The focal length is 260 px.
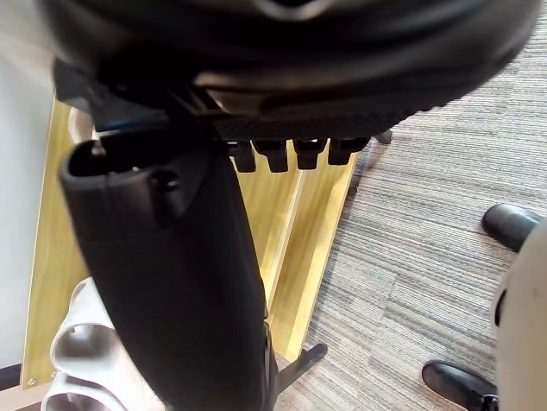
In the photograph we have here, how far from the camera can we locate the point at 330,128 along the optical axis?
6.5 centimetres

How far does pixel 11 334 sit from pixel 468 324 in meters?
0.729

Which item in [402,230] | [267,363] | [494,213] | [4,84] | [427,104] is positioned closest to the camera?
[427,104]

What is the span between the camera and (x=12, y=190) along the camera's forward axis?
0.316 metres

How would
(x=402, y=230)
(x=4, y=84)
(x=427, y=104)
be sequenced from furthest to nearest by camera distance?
(x=402, y=230) > (x=4, y=84) > (x=427, y=104)

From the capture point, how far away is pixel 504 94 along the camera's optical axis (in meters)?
0.470

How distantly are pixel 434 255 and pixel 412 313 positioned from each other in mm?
132

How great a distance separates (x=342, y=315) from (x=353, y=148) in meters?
0.604

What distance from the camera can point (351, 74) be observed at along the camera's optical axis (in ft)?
0.149

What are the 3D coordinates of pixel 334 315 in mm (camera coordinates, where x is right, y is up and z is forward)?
(150, -271, 636)

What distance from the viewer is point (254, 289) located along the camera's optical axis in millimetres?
66

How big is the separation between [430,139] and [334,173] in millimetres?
205

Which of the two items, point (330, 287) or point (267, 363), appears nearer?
point (267, 363)

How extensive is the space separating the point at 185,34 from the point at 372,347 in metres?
0.685

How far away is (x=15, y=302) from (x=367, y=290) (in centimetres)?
61.1

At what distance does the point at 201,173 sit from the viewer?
0.166 feet

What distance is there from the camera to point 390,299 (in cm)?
56.6

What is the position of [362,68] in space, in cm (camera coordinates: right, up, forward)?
(1.5, 2.3, 4.5)

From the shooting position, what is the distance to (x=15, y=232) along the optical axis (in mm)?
322

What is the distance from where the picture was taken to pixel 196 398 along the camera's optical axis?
6.2 centimetres

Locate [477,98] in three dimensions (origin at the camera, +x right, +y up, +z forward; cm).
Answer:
(39.3, 20.5, 49.2)

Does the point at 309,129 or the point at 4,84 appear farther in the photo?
the point at 4,84
